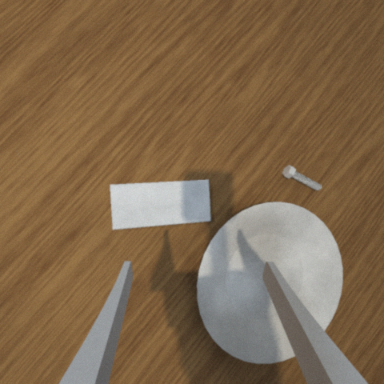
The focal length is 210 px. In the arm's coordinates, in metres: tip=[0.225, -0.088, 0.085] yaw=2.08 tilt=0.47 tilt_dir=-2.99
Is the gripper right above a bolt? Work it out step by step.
Bolt: pixel (299, 177)
Going straight down, the gripper lands at: (167, 226)
Error right in the image ~ 0.148 m
Error up in the image ~ 0.052 m
Image right, in the arm's axes = (cos(yaw), sin(yaw)) = (cos(2.08), sin(2.08)) = (-0.487, 0.873)
Image up, in the arm's axes = (-sin(yaw), cos(yaw)) = (-0.873, -0.487)
Move = error right * image right + error up * image up = 0.148 * (-0.487, 0.873) + 0.052 * (-0.873, -0.487) = (-0.117, 0.104) m
New position = tip + move = (0.225, -0.088) + (-0.117, 0.104) = (0.108, 0.016) m
Distance to move = sqrt((-0.117)**2 + 0.104**2) = 0.157 m
Lined up (within 0.02 m)? 0.157 >= 0.02, so no
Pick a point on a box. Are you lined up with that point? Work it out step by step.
Box: pixel (159, 203)
Going straight down, the gripper lands at: (167, 226)
Error right in the image ~ -0.010 m
Error up in the image ~ 0.025 m
Image right, in the arm's axes = (cos(yaw), sin(yaw)) = (cos(2.08), sin(2.08)) = (-0.487, 0.873)
Image up, in the arm's axes = (-sin(yaw), cos(yaw)) = (-0.873, -0.487)
Move = error right * image right + error up * image up = -0.010 * (-0.487, 0.873) + 0.025 * (-0.873, -0.487) = (-0.017, -0.021) m
New position = tip + move = (0.225, -0.088) + (-0.017, -0.021) = (0.208, -0.109) m
Distance to move = sqrt((-0.017)**2 + (-0.021)**2) = 0.027 m
Lined up (within 0.02 m)? 0.027 >= 0.02, so no
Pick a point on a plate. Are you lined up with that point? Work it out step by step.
Plate: pixel (242, 287)
Going straight down, the gripper lands at: (167, 226)
Error right in the image ~ 0.084 m
Error up in the image ~ -0.070 m
Image right, in the arm's axes = (cos(yaw), sin(yaw)) = (cos(2.08), sin(2.08)) = (-0.487, 0.873)
Image up, in the arm's axes = (-sin(yaw), cos(yaw)) = (-0.873, -0.487)
Move = error right * image right + error up * image up = 0.084 * (-0.487, 0.873) + (-0.070) * (-0.873, -0.487) = (0.020, 0.107) m
New position = tip + move = (0.225, -0.088) + (0.020, 0.107) = (0.245, 0.019) m
Distance to move = sqrt(0.020**2 + 0.107**2) = 0.109 m
Lined up (within 0.02 m)? 0.109 >= 0.02, so no
